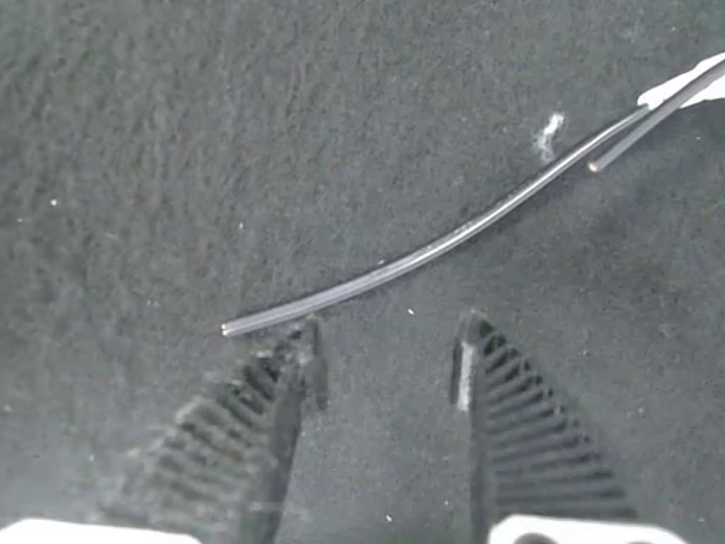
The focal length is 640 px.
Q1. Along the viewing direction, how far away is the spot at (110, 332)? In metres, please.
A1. 0.177 metres.

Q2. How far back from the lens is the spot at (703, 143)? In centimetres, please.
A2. 17.9 centimetres.

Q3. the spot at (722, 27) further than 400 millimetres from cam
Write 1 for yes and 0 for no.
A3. 0

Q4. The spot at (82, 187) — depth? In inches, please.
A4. 6.7 inches.

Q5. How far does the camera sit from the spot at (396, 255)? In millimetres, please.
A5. 178 millimetres.

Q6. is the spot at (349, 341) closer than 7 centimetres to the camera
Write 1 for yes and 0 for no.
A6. 0

